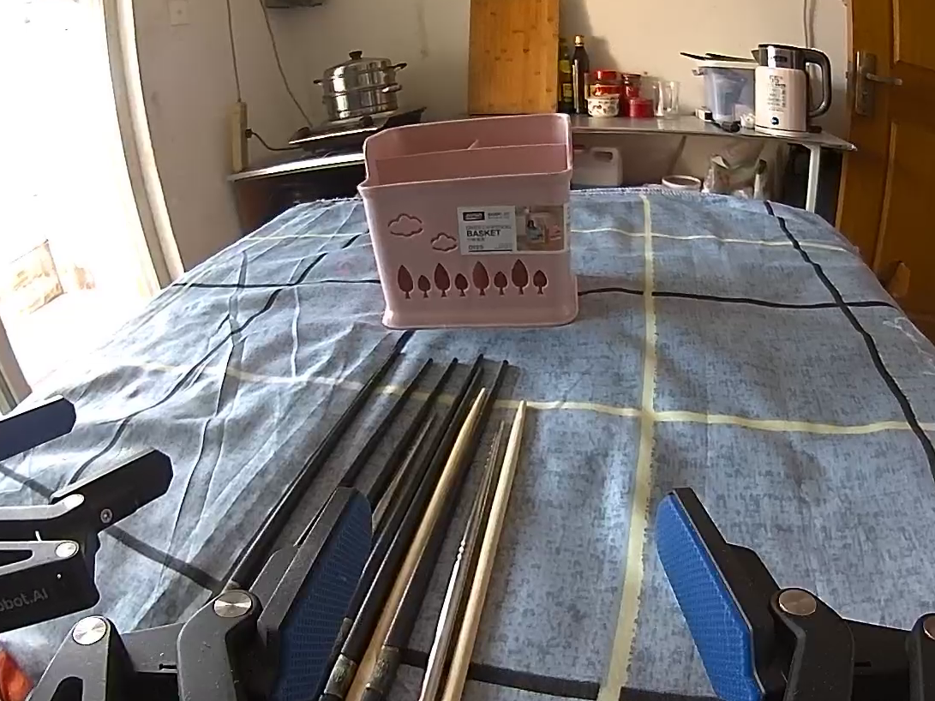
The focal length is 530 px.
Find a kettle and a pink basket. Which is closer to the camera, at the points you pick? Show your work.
Kettle: pixel (792, 92), depth ≈ 103.2 cm
Pink basket: pixel (468, 224), depth ≈ 34.7 cm
Depths: 34.7 < 103.2
Closer to the camera: pink basket
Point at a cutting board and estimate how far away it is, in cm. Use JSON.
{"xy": [515, 26], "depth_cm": 146.1}
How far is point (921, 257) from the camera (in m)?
1.22
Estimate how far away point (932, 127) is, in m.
1.01
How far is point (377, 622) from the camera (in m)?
0.18
